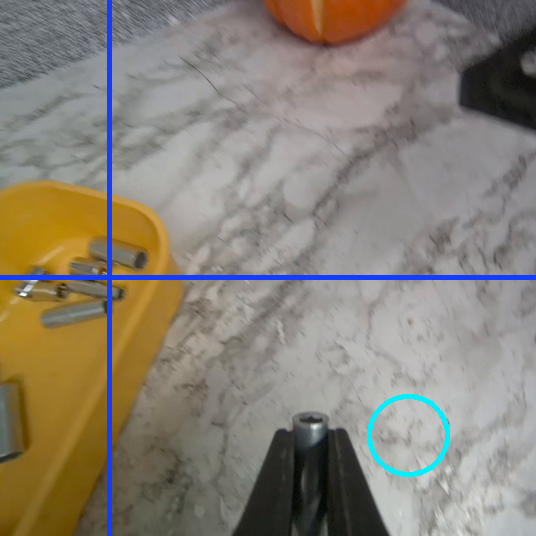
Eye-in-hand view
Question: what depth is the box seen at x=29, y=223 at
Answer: 24.2 centimeters.

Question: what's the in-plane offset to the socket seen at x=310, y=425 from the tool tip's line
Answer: Right 0.1 centimeters, up 1.5 centimeters.

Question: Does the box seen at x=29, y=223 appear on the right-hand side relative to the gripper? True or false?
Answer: False.

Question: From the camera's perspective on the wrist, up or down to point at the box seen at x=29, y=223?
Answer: Up.

